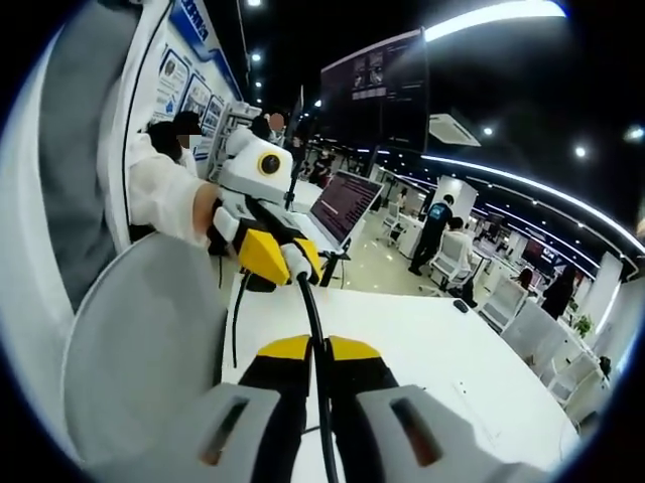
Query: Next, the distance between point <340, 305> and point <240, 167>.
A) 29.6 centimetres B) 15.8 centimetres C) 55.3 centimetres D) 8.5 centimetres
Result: C
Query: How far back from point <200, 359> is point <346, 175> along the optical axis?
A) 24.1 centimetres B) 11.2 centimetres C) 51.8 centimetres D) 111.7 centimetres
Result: C
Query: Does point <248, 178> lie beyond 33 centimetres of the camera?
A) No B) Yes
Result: A
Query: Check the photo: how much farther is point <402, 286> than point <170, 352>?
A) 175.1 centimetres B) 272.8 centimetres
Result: B
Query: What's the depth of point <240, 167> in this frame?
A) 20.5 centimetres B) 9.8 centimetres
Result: A
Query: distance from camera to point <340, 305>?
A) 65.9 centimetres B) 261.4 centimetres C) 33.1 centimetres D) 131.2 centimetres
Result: A
